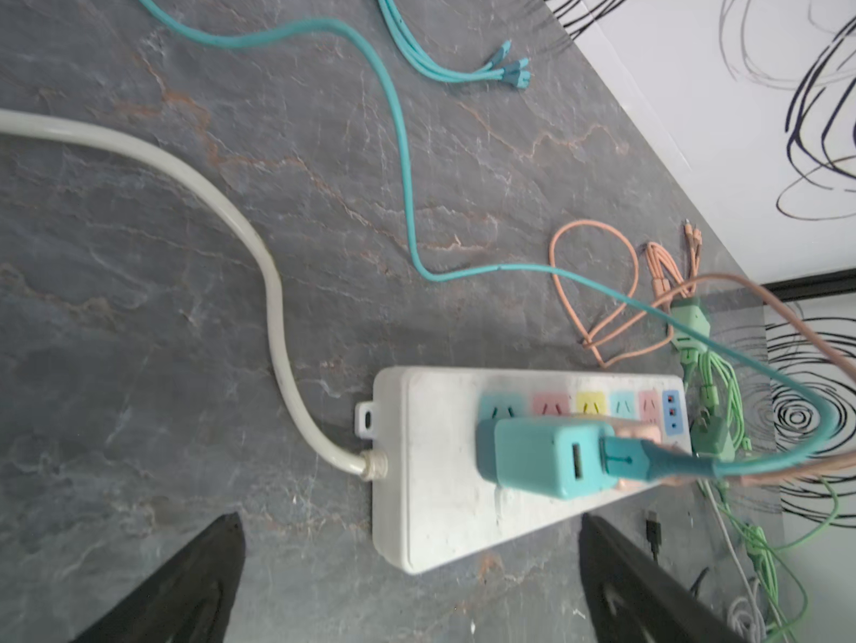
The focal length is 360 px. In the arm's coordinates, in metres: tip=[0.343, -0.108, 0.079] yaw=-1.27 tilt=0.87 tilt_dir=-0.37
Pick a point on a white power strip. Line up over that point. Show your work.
White power strip: at (441, 515)
Going straight down, the gripper lands at: (307, 473)
Offset right in the image ≈ 0.048 m
Offset up in the image ≈ -0.017 m
Image right, in the arm's axes = (cos(yaw), sin(yaw)) = (cos(-1.27), sin(-1.27)) = (0.296, -0.955)
Image up, in the arm's axes = (-sin(yaw), cos(yaw)) = (0.955, 0.296)
Move = offset right * image right + offset up * image up = 0.048 * (0.296, -0.955) + (-0.017) * (0.955, 0.296) = (-0.002, -0.051) m
New position = tip + move = (0.343, -0.108) + (-0.002, -0.051) = (0.341, -0.159) m
Length of the move = sqrt((-0.002)^2 + (-0.051)^2) = 0.051 m
Lined up before the move (within 0.02 m)? 0.051 >= 0.02, so no
